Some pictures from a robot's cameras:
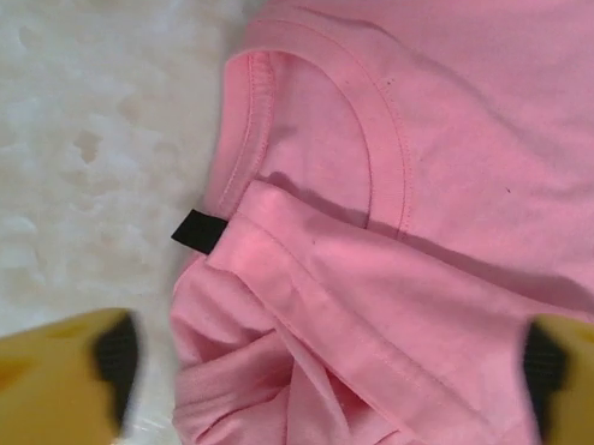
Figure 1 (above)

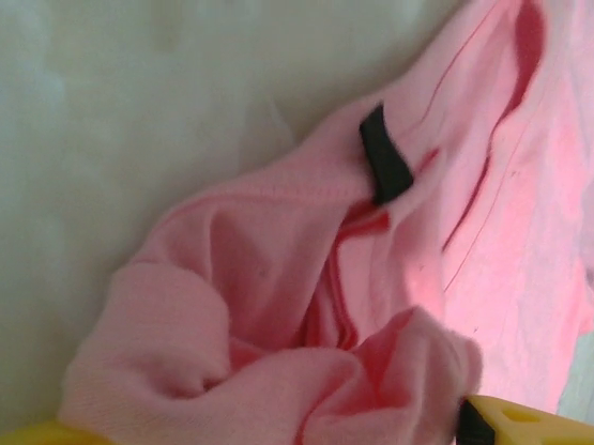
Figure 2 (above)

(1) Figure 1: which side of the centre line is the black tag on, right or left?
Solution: Left.
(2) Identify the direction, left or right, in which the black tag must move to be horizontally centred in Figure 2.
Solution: Left.
